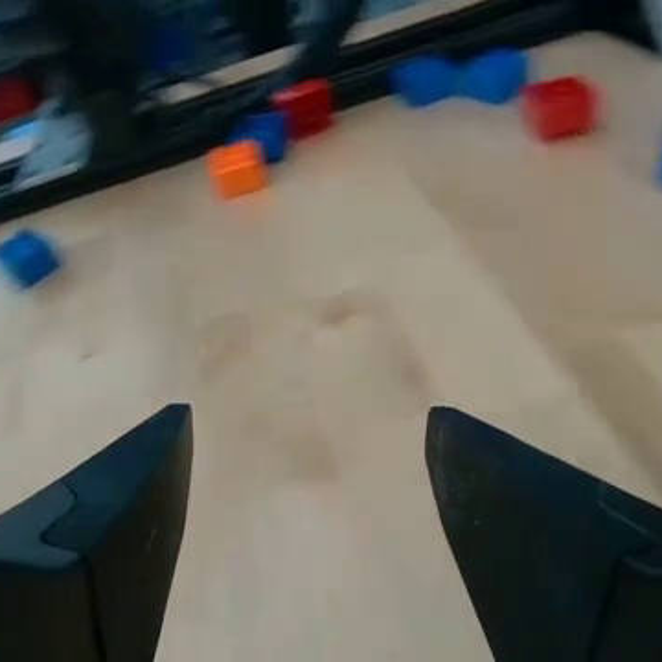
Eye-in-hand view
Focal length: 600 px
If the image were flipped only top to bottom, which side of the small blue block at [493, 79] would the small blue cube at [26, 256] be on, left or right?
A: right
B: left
B

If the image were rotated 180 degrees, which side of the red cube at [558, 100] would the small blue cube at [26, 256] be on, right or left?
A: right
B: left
A

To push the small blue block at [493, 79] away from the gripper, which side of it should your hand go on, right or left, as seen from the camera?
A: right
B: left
B

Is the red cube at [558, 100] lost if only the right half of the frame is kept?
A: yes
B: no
B

